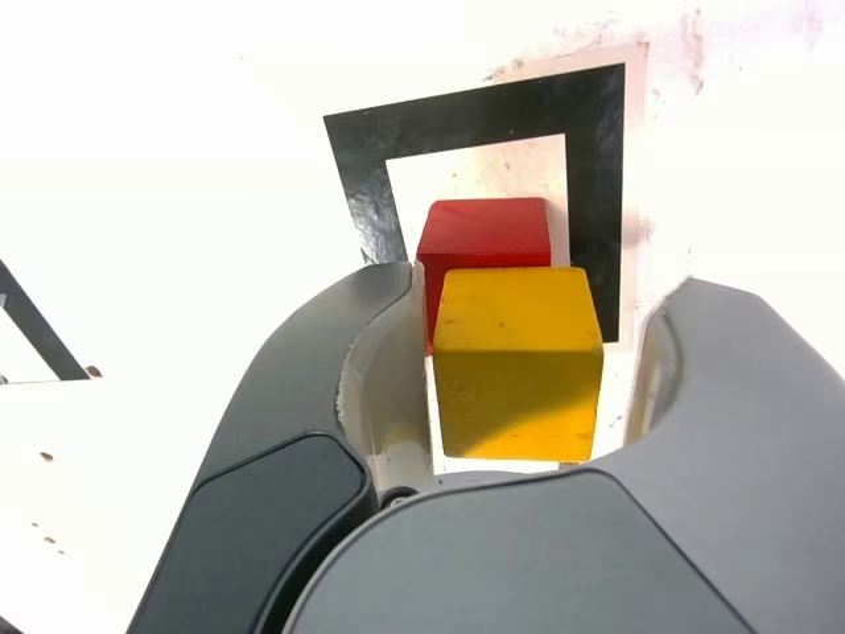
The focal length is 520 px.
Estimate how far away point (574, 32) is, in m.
0.15
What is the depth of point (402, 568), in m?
0.05
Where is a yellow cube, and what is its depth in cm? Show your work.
Pixel: (518, 363)
Opposite edges: (433, 364), (602, 364)
Size in pixels = 602 - 433 = 169 px
Physical size ≈ 3.7 cm
Depth = focal length * physical size / size in pixels = 520 * 3.7 / 169 = 11.4 cm
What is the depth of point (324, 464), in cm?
7.0
